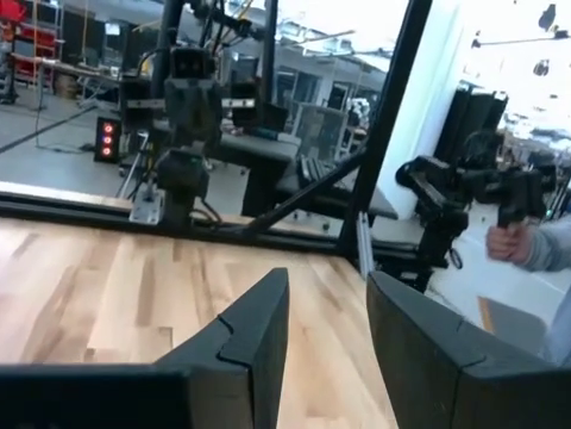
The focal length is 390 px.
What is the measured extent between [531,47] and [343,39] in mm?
1809

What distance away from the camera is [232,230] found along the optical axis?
75.8 cm

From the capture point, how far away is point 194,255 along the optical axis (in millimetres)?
675

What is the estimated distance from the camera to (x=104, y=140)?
13.463 ft

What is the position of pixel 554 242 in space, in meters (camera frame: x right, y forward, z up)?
(0.497, 0.693, -0.052)

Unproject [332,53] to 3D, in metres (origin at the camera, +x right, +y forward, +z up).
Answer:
(0.476, 3.888, 1.628)

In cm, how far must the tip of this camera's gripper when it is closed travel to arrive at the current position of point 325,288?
58.1

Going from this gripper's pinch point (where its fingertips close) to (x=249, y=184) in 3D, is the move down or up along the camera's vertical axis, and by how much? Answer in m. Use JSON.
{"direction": "up", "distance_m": 0.107}

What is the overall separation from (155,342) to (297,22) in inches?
151.26

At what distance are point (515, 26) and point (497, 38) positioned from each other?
6.97 inches

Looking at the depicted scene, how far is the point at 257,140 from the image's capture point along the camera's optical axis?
1213 mm

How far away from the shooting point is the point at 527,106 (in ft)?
12.293

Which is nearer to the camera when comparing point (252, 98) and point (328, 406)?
point (328, 406)

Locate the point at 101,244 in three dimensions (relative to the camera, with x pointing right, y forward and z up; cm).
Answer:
(-29.7, 62.7, -4.9)

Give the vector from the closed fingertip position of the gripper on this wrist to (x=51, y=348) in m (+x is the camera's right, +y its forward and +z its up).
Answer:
(-0.251, 0.285, -0.117)

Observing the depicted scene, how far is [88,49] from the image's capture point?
4219 mm

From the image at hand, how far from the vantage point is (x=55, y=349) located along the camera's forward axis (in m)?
0.395

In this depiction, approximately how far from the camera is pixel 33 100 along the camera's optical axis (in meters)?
4.636

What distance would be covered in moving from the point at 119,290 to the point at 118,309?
0.045 metres

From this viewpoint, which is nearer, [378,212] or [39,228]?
[39,228]

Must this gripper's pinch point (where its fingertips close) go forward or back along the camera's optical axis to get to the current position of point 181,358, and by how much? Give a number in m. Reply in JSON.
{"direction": "back", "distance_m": 0.048}

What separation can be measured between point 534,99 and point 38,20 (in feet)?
16.852

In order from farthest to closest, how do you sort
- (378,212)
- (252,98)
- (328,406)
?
(378,212) → (252,98) → (328,406)

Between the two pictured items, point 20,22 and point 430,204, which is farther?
point 20,22

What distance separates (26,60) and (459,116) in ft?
15.277

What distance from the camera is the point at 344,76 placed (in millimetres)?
3989

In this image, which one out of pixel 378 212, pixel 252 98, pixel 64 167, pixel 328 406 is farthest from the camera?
pixel 64 167
